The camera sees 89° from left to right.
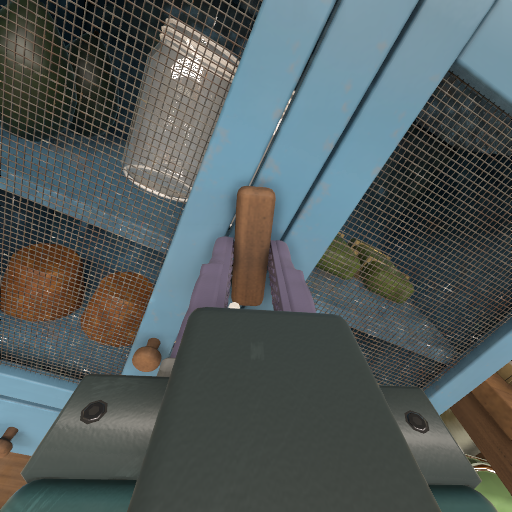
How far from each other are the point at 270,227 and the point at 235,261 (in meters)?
0.03

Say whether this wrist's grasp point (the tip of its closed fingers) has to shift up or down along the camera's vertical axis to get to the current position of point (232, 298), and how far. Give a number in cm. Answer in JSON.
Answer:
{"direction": "down", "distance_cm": 3.2}

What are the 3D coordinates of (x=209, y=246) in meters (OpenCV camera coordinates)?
(-0.031, -0.006, 0.170)

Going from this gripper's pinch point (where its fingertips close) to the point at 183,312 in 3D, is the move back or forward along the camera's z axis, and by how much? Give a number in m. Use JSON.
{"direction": "forward", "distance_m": 0.026}

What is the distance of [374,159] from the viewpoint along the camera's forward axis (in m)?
0.15

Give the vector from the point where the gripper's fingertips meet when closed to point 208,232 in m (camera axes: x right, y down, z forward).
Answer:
(-0.027, -0.011, -0.003)

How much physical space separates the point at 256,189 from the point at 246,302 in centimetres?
7.4

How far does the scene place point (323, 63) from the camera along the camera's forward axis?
0.416 feet

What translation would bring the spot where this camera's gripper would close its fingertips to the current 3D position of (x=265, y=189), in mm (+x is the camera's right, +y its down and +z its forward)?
(8, -33, -26)

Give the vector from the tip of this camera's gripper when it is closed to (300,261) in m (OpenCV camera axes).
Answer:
(0.034, 0.008, 0.008)

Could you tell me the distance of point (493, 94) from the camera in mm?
137

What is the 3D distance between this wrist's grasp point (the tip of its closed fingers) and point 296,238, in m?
0.03

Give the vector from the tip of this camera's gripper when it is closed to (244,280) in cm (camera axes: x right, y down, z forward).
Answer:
(-0.4, 1.9, -0.5)

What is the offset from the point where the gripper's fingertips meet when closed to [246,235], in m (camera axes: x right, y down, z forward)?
(-0.002, -0.008, -0.019)

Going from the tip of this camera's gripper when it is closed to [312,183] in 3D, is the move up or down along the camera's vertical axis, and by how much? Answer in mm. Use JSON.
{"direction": "up", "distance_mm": 40}

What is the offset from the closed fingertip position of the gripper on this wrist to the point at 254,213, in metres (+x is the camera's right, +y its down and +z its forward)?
(0.002, -0.020, -0.025)

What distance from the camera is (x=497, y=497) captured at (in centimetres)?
44.9

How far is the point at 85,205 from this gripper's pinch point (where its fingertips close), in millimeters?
115

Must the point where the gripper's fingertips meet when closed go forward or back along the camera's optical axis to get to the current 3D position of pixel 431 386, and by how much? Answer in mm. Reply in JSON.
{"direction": "forward", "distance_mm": 85}

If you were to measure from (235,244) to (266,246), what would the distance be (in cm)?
1.9
